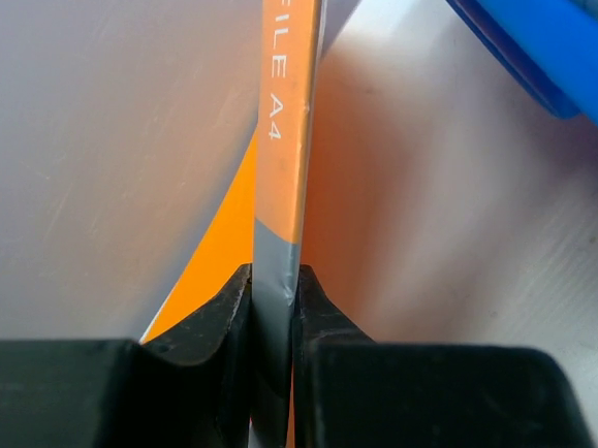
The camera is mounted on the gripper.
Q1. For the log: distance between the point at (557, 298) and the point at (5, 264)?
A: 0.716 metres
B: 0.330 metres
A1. B: 0.330 metres

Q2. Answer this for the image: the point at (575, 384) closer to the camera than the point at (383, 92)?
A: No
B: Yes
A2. B: Yes

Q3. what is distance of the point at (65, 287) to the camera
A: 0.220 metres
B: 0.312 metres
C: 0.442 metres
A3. B: 0.312 metres

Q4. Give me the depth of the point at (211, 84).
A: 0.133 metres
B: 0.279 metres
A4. B: 0.279 metres

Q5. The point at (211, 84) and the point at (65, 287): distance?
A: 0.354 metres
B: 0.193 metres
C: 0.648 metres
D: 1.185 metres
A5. B: 0.193 metres

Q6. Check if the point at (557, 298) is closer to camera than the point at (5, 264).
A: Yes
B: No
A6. A: Yes

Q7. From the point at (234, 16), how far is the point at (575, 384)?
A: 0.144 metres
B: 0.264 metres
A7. B: 0.264 metres

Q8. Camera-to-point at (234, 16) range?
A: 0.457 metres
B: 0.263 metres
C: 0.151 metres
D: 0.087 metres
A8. B: 0.263 metres

